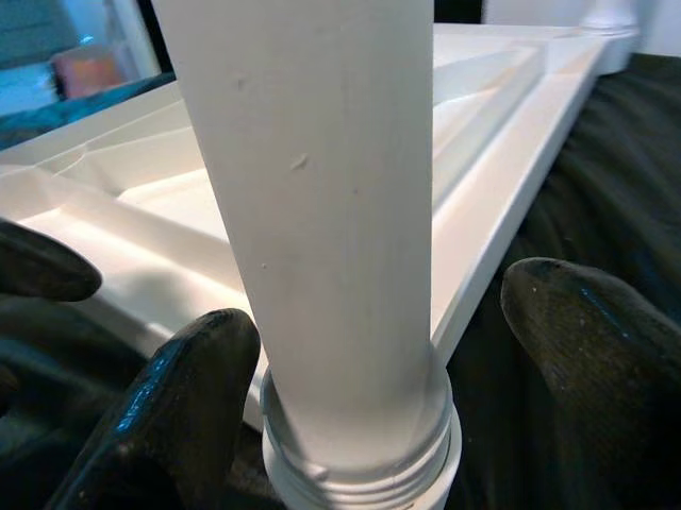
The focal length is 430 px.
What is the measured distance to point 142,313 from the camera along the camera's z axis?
0.579 ft

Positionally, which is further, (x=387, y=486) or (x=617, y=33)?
(x=617, y=33)

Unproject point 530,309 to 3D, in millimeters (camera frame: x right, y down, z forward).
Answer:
(38, 12, 86)

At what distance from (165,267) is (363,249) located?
0.162m

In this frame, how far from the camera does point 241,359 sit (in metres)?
0.083

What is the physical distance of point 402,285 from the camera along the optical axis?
0.074m

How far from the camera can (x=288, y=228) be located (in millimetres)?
65

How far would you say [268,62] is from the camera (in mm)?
55

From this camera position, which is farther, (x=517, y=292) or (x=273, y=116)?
(x=517, y=292)

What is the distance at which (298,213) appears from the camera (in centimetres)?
6.3

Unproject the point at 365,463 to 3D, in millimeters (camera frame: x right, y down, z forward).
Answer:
(5, 43, 85)

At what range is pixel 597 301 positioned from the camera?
0.233 feet

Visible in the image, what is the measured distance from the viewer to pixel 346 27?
5.4 centimetres

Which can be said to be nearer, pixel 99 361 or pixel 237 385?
pixel 237 385

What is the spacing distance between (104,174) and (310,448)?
267 millimetres

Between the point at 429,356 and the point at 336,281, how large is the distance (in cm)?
3.6

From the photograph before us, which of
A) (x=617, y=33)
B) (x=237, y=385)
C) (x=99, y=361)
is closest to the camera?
(x=237, y=385)

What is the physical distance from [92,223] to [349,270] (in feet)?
0.756

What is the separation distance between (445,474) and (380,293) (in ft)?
0.154

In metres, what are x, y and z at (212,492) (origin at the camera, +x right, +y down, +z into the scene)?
(-0.021, 0.039, 0.069)

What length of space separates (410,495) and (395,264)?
4.9 centimetres

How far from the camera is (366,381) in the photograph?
3.11 inches

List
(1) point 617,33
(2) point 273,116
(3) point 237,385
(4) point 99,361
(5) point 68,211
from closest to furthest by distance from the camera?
(2) point 273,116
(3) point 237,385
(4) point 99,361
(5) point 68,211
(1) point 617,33
